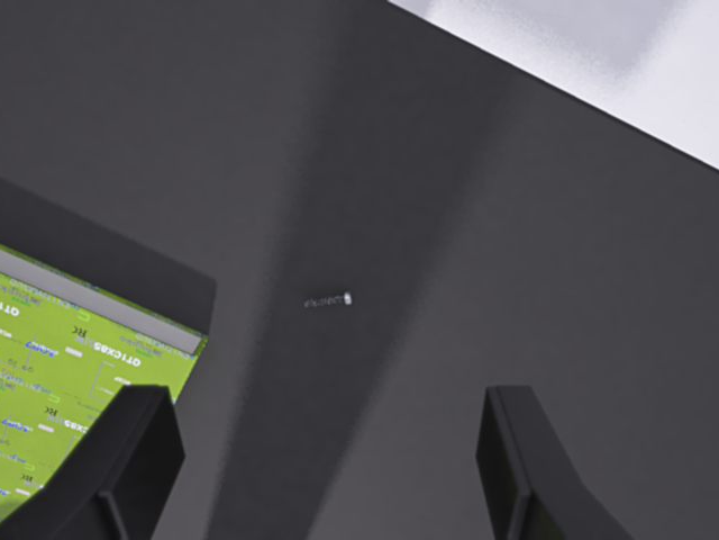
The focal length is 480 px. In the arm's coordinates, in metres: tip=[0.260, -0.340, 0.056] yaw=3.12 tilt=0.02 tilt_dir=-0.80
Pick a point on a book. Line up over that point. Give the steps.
Book: pixel (9, 371)
Spot straight below the gripper: (353, 235)
Offset right in the image ≈ -0.159 m
Offset up in the image ≈ -0.062 m
Image right, in the arm's axes = (cos(yaw), sin(yaw)) = (cos(3.12), sin(3.12)) = (-1.000, 0.022)
Image up, in the arm's axes = (-sin(yaw), cos(yaw)) = (-0.022, -1.000)
Move = offset right · image right + offset up · image up = -0.159 · (-1.000, 0.022) + (-0.062) · (-0.022, -1.000) = (0.160, 0.059) m
New position = tip + move = (0.260, -0.340) + (0.160, 0.059) = (0.420, -0.281) m
Length of the move = √(0.160² + 0.059²) = 0.171 m
Lined up already (within 0.02 m)? 0.171 ≥ 0.02, so no
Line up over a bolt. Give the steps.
Bolt: pixel (330, 300)
Spot straight below the gripper: (353, 235)
Offset right in the image ≈ -0.011 m
Offset up in the image ≈ -0.030 m
Image right, in the arm's axes = (cos(yaw), sin(yaw)) = (cos(3.12), sin(3.12)) = (-1.000, 0.022)
Image up, in the arm's axes = (-sin(yaw), cos(yaw)) = (-0.022, -1.000)
Move = offset right · image right + offset up · image up = -0.011 · (-1.000, 0.022) + (-0.030) · (-0.022, -1.000) = (0.012, 0.030) m
New position = tip + move = (0.260, -0.340) + (0.012, 0.030) = (0.272, -0.310) m
Length of the move = √(0.012² + 0.030²) = 0.032 m
Lined up already (within 0.02 m)? 0.032 ≥ 0.02, so no
